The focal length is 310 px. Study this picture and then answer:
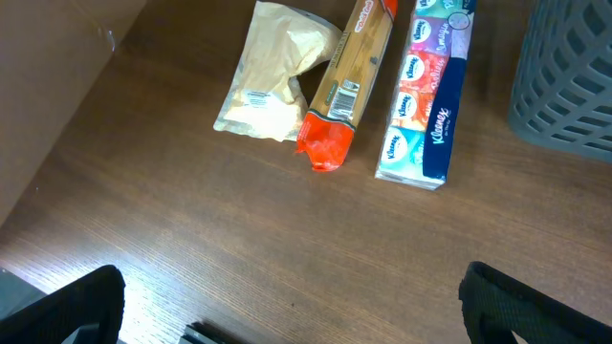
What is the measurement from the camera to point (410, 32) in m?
0.40

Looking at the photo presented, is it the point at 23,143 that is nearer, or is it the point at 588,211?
the point at 588,211

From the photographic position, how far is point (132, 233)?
429mm

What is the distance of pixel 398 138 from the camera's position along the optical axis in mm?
351

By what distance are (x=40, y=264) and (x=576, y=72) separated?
658 mm

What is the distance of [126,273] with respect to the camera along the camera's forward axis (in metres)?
0.41

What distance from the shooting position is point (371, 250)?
373 mm

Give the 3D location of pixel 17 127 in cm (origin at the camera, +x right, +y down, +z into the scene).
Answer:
(-41.6, -6.5, 44.2)

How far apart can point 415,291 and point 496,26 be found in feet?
1.26

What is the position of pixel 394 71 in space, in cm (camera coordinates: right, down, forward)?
(12.5, -14.5, 44.2)

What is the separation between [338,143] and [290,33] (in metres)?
0.18

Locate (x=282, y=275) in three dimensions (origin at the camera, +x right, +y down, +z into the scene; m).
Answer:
(-0.030, 0.127, 0.381)

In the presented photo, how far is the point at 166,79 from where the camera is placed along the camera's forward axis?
0.50 meters

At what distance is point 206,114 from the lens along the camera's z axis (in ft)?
1.54

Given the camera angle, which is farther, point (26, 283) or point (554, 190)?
point (26, 283)

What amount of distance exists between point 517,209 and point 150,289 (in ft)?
1.53

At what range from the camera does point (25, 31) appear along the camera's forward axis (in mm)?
411

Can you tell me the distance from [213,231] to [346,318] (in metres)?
0.20

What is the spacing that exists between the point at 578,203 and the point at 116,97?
0.66 metres

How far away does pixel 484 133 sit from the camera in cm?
39.4

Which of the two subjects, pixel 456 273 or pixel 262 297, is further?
pixel 262 297
